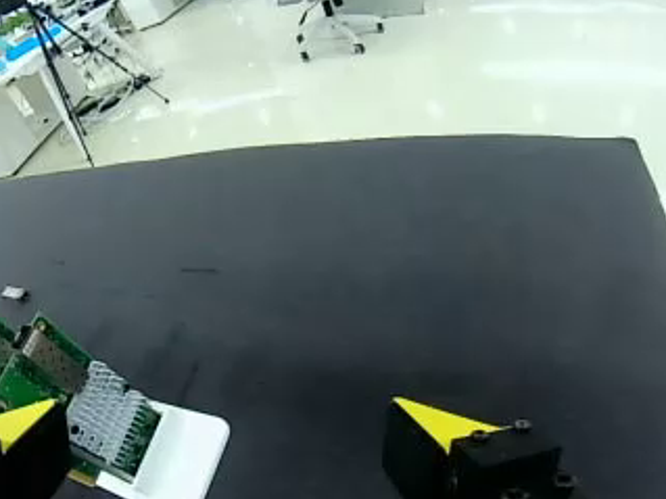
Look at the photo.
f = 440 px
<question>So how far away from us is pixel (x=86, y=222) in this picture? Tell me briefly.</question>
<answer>Approximately 48.9 cm.</answer>
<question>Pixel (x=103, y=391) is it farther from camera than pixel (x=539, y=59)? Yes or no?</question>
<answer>No</answer>
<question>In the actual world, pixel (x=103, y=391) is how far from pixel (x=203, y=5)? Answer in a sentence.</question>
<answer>It's about 495.9 cm.</answer>
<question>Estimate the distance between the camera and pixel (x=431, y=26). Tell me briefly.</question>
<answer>Somewhere near 234.8 cm.</answer>
